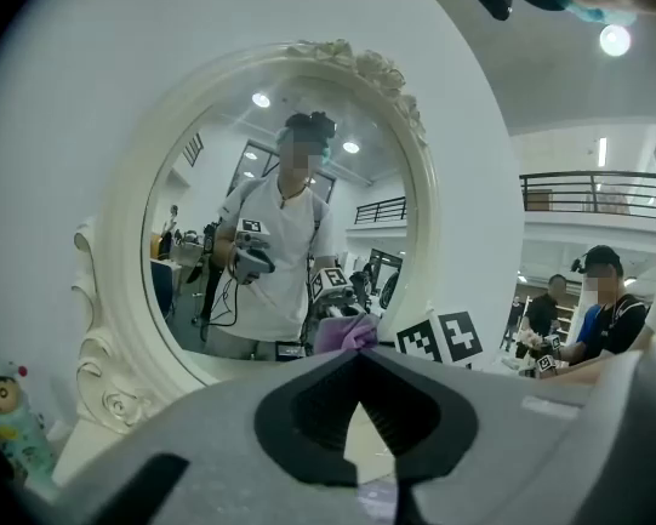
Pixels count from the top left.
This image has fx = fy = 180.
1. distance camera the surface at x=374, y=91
Roughly 9.8 inches from the viewpoint.
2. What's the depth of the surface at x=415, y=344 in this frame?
The camera is 7.0 inches from the surface at x=415, y=344.
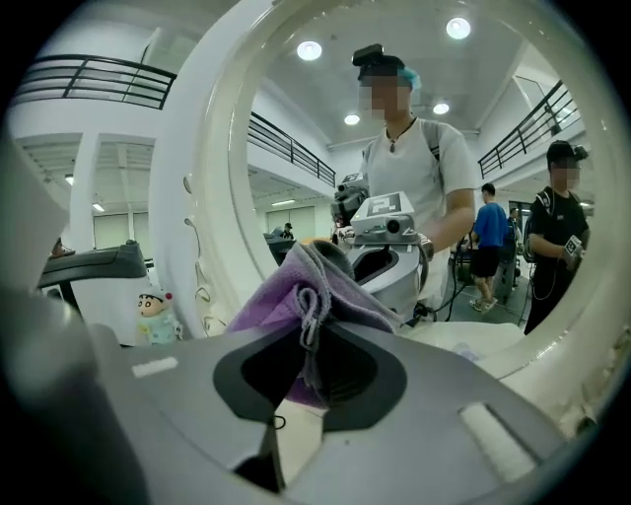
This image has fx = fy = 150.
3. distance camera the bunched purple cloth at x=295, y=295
Roughly 4.1 inches from the viewpoint.
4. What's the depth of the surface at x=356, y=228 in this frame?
The camera is 8.6 inches from the surface at x=356, y=228.
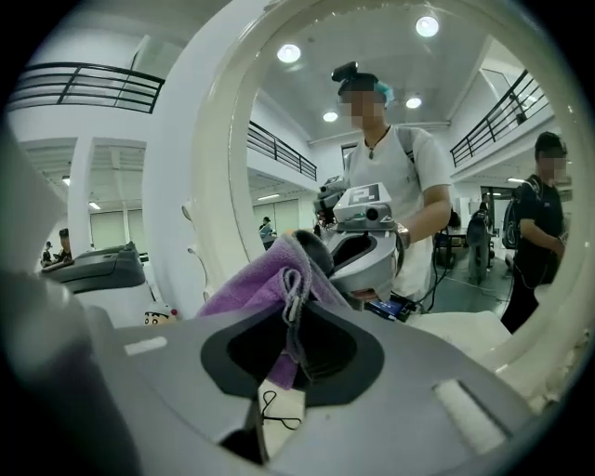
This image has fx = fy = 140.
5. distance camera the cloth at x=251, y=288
Roughly 4.3 inches from the viewpoint.
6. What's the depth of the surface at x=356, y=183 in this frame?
The camera is 21.7 inches from the surface at x=356, y=183.
